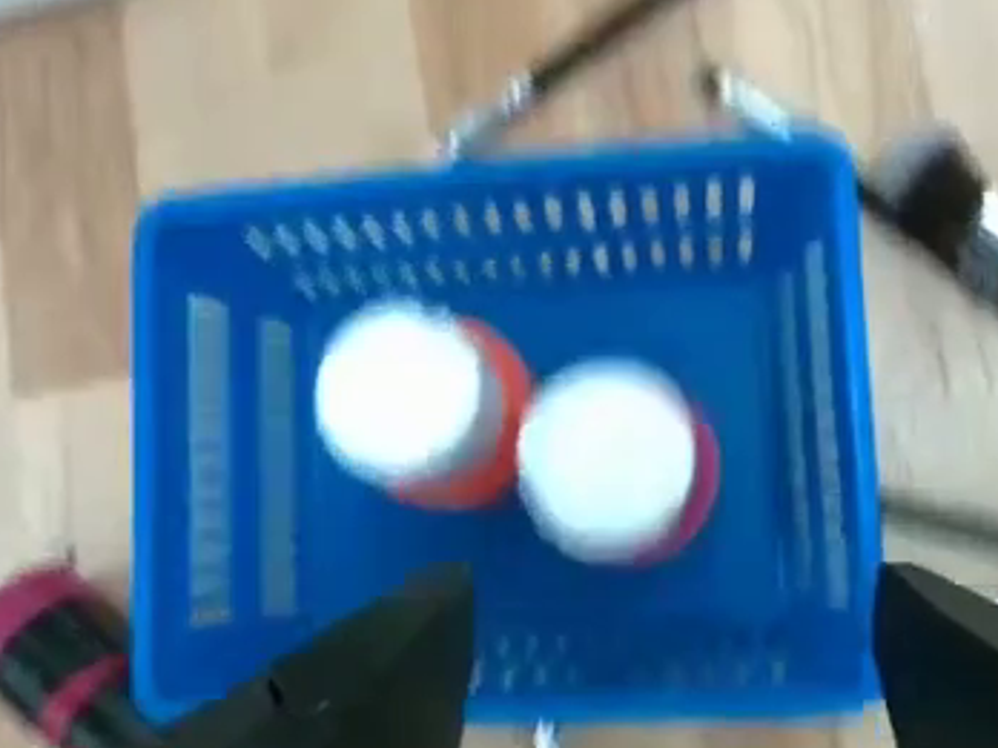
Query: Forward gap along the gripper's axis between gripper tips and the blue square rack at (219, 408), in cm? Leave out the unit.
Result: 11.6
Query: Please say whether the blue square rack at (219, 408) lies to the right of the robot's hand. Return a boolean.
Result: False
